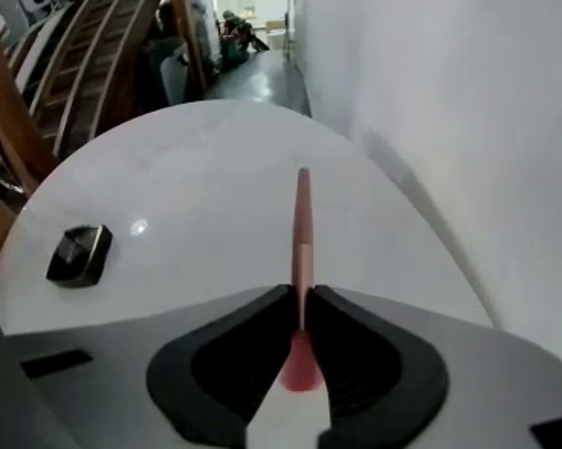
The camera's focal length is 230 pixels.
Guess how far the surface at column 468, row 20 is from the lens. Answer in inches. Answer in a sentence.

Along the camera's viewing axis, the surface at column 468, row 20 is 4.3in out.

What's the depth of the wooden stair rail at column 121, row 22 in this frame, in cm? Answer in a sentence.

Along the camera's viewing axis, the wooden stair rail at column 121, row 22 is 119.2cm out.

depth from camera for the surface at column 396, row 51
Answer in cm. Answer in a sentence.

The depth of the surface at column 396, row 51 is 25.4cm.

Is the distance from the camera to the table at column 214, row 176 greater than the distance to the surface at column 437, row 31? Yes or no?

Yes

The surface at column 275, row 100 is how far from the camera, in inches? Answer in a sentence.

The distance from the camera to the surface at column 275, row 100 is 89.8in.

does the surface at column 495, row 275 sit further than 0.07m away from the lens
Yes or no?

Yes

